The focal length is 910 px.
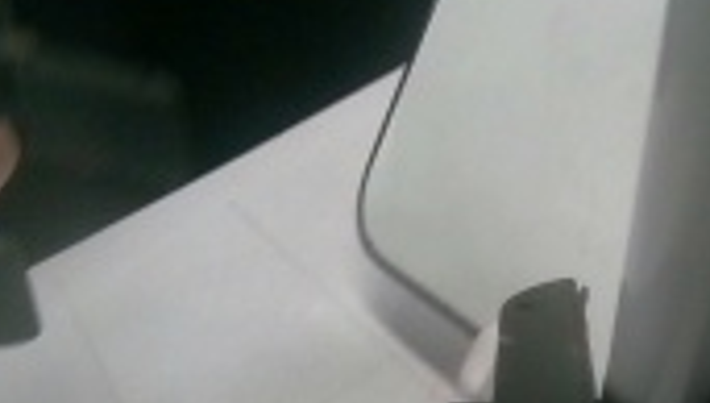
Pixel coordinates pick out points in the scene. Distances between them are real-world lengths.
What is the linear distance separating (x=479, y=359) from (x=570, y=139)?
7.1 cm

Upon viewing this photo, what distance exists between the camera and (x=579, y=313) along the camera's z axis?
0.098 meters

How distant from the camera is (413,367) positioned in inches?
12.90

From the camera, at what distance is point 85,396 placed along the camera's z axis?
0.401 meters

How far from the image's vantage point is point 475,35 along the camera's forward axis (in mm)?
327

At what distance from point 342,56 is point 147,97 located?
41.3 centimetres

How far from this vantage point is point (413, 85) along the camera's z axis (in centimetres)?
35.2

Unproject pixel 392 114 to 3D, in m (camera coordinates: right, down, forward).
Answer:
(0.016, -0.033, 0.361)

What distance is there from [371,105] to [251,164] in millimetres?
77

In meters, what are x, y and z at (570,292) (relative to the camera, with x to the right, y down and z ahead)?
(0.026, 0.011, 0.107)

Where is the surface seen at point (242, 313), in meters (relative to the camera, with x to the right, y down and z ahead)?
(-0.047, 0.049, 0.408)

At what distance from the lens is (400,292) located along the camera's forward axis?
1.216ft

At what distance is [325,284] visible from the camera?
1.316ft

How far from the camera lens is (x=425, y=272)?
0.311 meters

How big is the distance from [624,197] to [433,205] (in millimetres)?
91

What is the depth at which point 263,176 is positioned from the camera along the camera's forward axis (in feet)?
1.707
